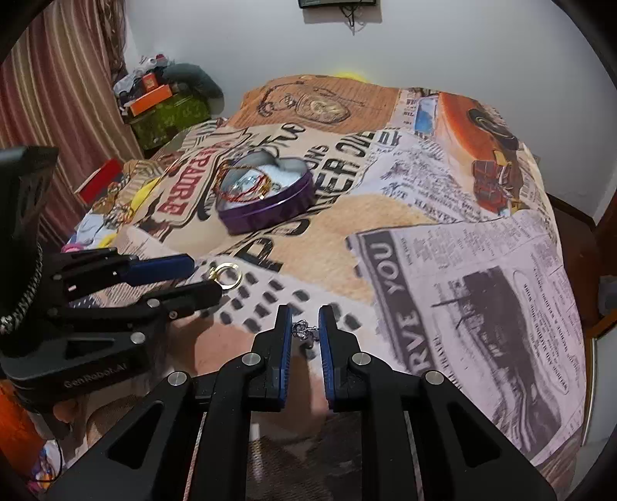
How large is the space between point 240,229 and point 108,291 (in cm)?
16.5

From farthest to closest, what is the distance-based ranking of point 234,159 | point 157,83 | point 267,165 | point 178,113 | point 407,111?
point 178,113, point 157,83, point 407,111, point 234,159, point 267,165

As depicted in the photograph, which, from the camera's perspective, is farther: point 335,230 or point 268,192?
point 268,192

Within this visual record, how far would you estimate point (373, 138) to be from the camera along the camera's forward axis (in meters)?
0.32

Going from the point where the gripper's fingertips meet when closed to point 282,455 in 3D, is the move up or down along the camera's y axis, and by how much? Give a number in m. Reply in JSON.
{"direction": "down", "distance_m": 0.053}

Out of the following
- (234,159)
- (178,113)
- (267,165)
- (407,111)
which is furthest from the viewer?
(178,113)

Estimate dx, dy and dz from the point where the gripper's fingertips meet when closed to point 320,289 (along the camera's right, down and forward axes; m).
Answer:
(0.011, -0.015, 0.020)

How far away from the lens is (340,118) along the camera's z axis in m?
0.46

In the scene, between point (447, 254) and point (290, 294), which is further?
point (447, 254)

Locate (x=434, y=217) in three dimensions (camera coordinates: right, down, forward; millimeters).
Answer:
(122, -34, 193)

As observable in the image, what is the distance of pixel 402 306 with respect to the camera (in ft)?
0.46

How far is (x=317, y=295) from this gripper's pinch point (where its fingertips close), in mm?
23

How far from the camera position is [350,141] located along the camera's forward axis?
1.004 feet

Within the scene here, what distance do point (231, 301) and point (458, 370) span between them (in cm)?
15.3

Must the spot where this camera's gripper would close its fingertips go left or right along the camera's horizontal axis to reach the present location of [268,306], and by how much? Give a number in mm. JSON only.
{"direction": "left", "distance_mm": 21}

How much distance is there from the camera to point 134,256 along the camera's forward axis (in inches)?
5.55

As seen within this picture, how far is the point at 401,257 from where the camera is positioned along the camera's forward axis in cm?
16.6

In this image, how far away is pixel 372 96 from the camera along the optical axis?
1.751 ft

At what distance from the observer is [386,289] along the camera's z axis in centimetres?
14.7

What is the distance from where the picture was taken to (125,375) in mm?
68

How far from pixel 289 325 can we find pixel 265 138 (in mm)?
373

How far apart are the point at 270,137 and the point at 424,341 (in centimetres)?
38.7

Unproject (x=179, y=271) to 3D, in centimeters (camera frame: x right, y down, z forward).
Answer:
(-8.9, 1.3, 16.0)

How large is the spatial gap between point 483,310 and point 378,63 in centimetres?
132.7

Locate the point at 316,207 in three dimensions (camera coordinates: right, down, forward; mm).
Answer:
(15, -47, 230)

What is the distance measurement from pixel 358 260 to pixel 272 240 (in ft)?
0.22

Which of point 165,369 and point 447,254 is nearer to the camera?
point 165,369
